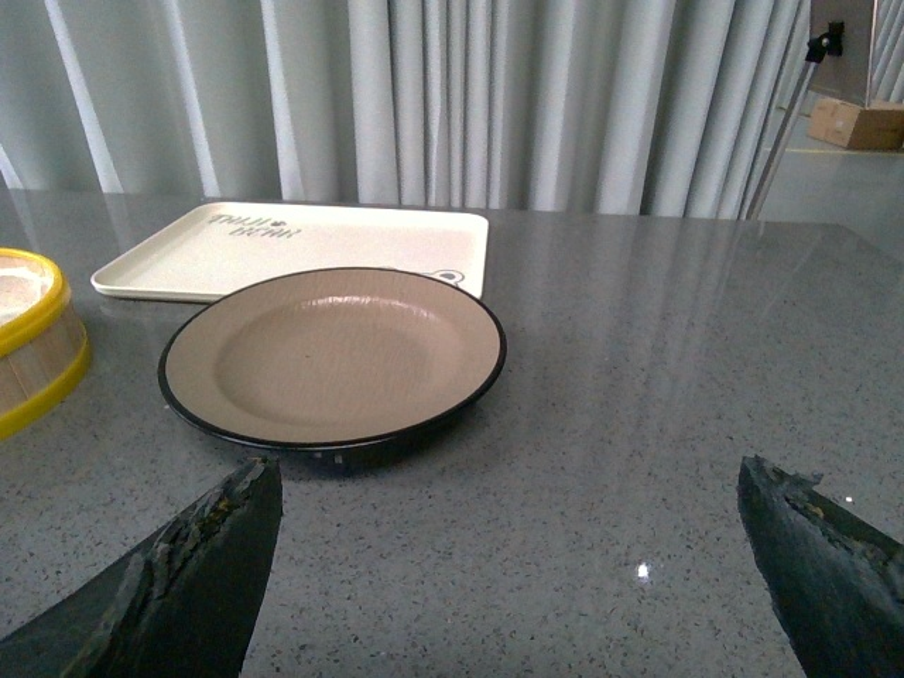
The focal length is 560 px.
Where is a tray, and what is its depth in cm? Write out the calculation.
Position in the image: (223, 247)
Endpoints: (127, 252), (485, 252)
Apparent size = 485 − 127 = 358 px
Actual size ≈ 38.7 cm
Depth = focal length × actual size ÷ apparent size = 560 × 38.7 ÷ 358 = 60.5 cm
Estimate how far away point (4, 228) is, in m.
0.708
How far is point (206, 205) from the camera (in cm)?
74.4
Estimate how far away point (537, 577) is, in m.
0.275
